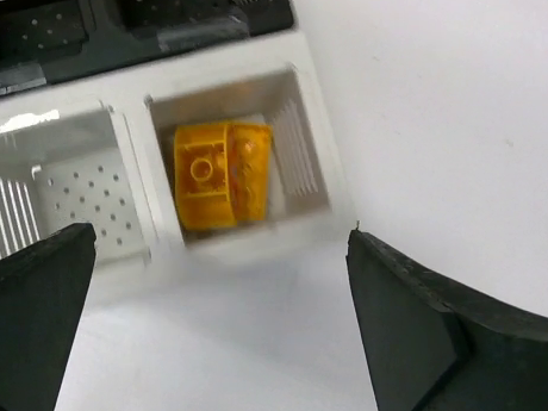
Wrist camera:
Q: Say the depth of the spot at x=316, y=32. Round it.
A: Approx. 37 centimeters
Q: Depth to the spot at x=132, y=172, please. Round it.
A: Approx. 22 centimeters
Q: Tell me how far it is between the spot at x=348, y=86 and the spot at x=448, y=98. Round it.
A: Approx. 8 centimeters
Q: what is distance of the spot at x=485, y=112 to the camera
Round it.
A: Approx. 39 centimeters
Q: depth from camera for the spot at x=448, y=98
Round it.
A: Approx. 39 centimeters
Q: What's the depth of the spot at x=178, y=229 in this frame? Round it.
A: Approx. 22 centimeters
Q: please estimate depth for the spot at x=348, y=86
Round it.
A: Approx. 37 centimeters
